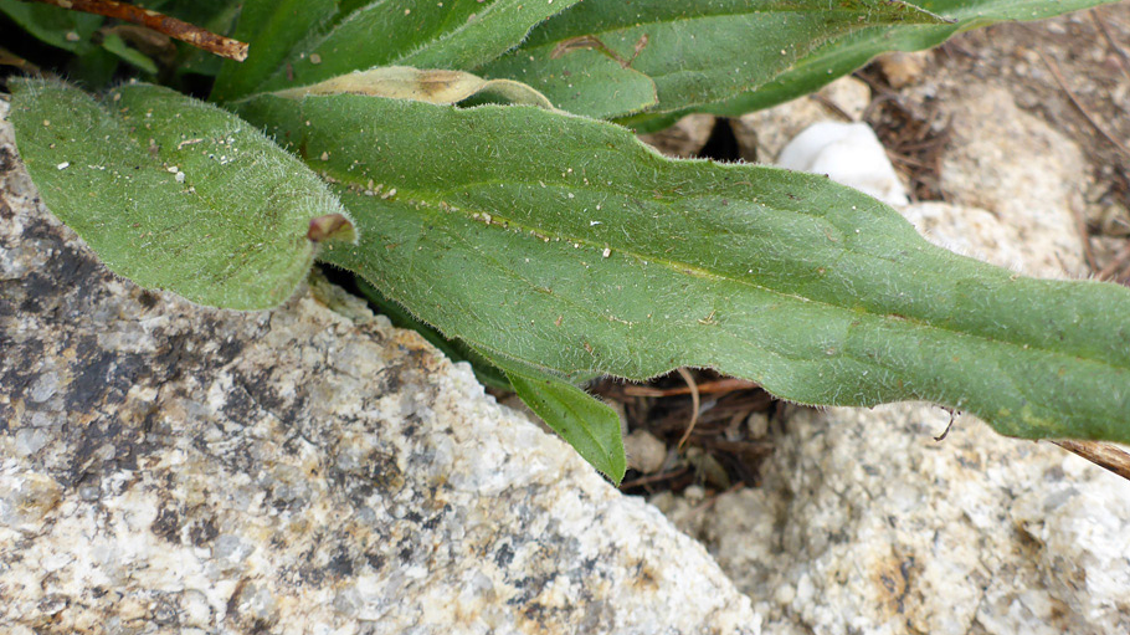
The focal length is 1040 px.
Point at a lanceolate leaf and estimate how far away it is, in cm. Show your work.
Location: (703, 25)
Edge pixels: (482, 68), (944, 21)
Span in the image = √((944 − 482)² + (68 − 21)²) = 464 px
True span ≈ 5.1 cm
Distance = focal length × true span ÷ span in the image = 1040 × 5.1 ÷ 464 = 11.4 cm
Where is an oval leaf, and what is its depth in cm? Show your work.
Location: (176, 193)
Edge pixels: (10, 114), (313, 255)
Span in the image = √((313 − 10)² + (255 − 114)²) = 334 px
True span ≈ 3.1 cm
Distance = focal length × true span ÷ span in the image = 1040 × 3.1 ÷ 334 = 9.7 cm
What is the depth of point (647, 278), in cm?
9.9
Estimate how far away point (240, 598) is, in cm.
9.6
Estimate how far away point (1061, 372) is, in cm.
8.4
